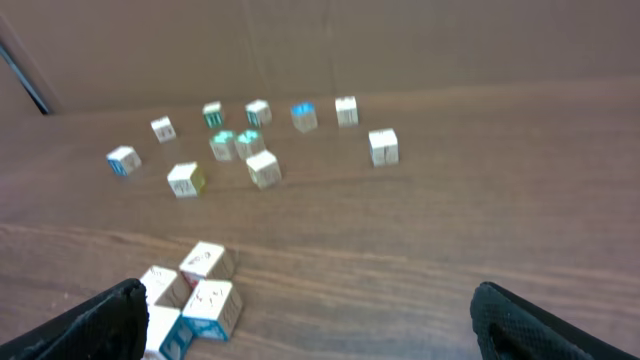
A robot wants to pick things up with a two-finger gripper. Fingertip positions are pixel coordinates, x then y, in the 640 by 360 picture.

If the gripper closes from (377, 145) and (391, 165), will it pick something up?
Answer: Yes

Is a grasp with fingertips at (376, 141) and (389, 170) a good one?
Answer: Yes

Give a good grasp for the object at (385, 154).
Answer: [[362, 158], [405, 151]]

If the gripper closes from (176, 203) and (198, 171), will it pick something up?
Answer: Yes

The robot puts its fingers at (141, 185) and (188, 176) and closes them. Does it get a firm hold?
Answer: No

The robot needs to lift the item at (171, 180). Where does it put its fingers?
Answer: [[167, 187], [215, 179]]

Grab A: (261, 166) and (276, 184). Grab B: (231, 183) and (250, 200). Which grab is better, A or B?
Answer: A

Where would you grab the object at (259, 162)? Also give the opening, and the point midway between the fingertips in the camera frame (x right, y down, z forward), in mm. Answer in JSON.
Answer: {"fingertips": [[247, 185], [283, 167]], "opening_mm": 53, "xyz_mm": [-65, -3, 410]}

